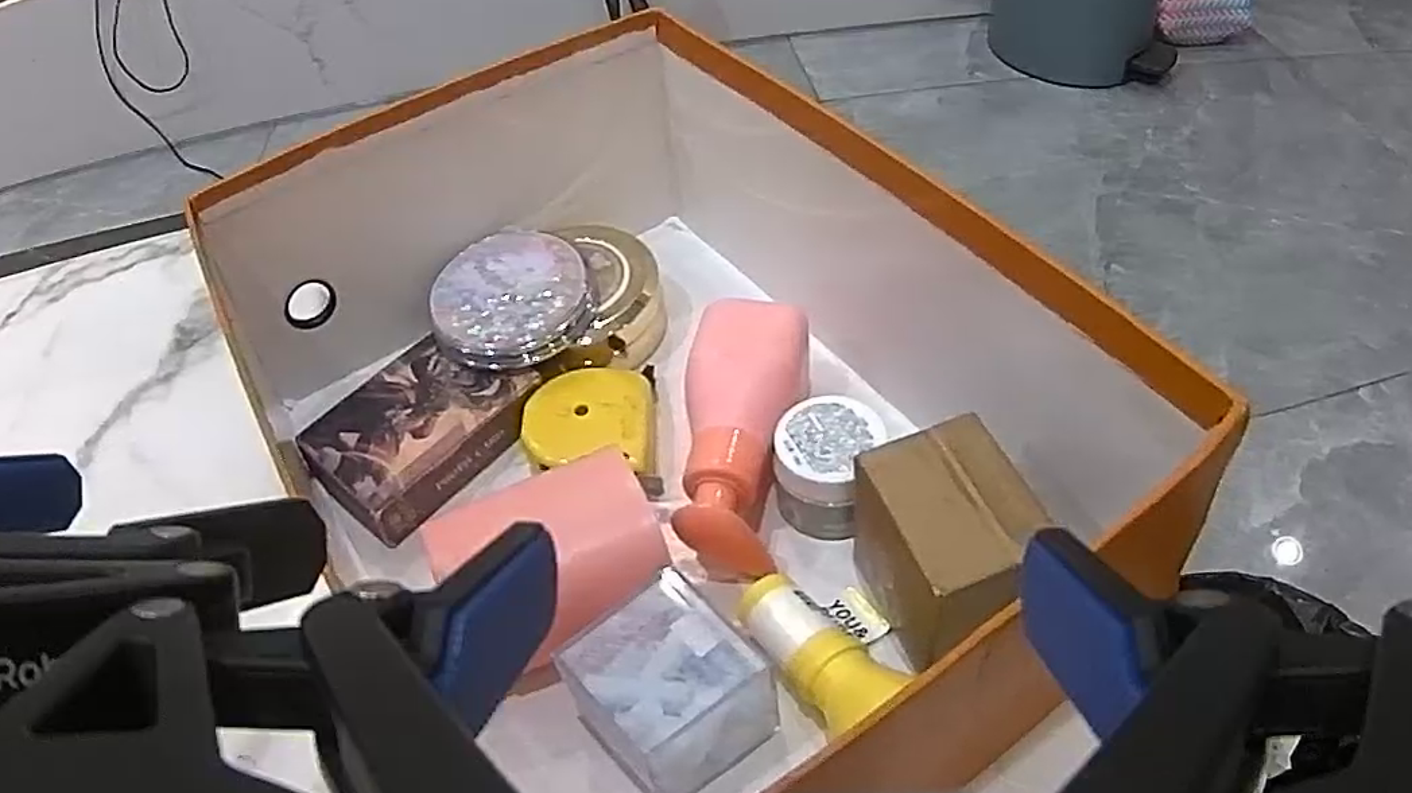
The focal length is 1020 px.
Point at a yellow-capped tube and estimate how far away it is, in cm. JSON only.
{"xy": [822, 645], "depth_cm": 30.0}
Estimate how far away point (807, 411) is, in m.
0.359
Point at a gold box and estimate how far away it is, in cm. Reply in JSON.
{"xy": [943, 517], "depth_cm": 29.5}
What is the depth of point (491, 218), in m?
0.424
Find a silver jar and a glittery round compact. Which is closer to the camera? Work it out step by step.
Silver jar: pixel (825, 450), depth ≈ 34.7 cm
Glittery round compact: pixel (512, 299), depth ≈ 39.4 cm
Comparison: 34.7 < 39.4
Answer: silver jar
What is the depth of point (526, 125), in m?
0.409
